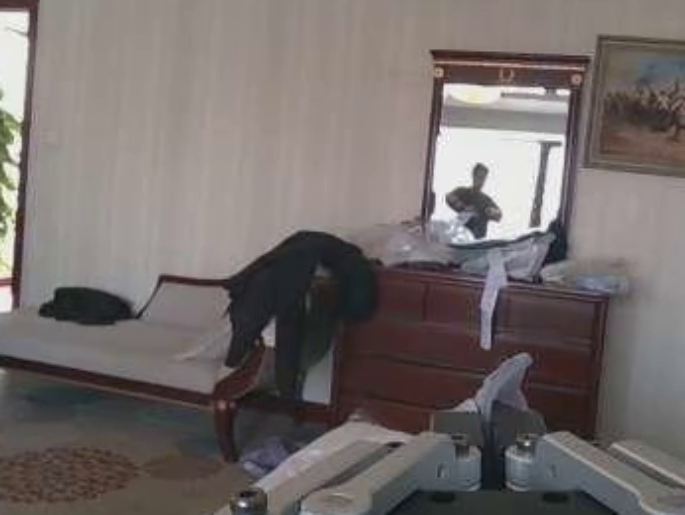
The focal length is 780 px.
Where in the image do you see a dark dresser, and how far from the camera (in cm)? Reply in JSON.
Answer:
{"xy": [472, 351], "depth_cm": 327.4}

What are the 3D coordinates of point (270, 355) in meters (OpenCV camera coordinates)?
(-0.298, 0.417, 3.371)

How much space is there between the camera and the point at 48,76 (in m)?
4.642

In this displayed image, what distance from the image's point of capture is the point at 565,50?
354.1 centimetres

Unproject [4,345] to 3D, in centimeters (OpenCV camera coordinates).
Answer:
(-157.4, 41.4, 387.2)

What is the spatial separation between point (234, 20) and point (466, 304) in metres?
2.027

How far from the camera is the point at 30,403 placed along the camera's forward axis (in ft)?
13.281

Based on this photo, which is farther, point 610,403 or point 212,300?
point 212,300

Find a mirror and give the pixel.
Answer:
(501,153)

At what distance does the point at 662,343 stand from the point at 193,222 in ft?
8.233

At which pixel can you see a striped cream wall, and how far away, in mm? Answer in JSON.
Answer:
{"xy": [216, 119], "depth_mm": 4246}

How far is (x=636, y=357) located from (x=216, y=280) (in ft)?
7.227

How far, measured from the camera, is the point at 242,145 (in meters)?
4.193

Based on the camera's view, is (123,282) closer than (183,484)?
No

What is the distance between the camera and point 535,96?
11.637ft

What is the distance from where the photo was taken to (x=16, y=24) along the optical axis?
488.9 cm

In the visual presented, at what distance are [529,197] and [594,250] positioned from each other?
15.66 inches

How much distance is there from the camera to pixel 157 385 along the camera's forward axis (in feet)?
11.580

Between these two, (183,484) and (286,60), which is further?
(286,60)

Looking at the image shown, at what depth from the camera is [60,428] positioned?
3.676 m
